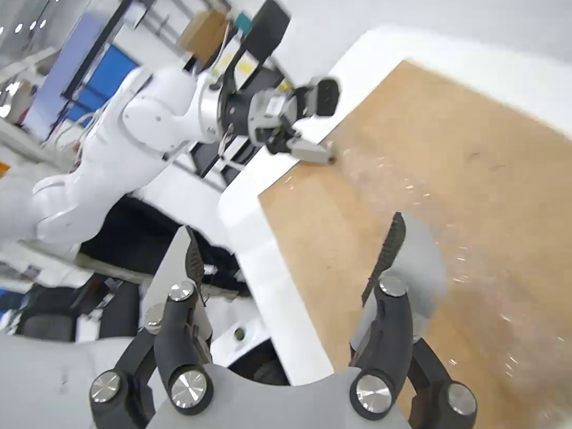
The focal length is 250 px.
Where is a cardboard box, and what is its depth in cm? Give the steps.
Position in the image: (200, 37)
Edges: (191, 52), (220, 12)
Size in pixels = √((220 - 191)² + (52 - 12)²) = 49 px
Actual size ≈ 21.8 cm
Distance from the camera = focal length × actual size / size in pixels = 250 × 21.8 / 49 = 111.2 cm
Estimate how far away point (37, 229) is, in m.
0.412
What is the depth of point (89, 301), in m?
1.254
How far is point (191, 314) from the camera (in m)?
0.084
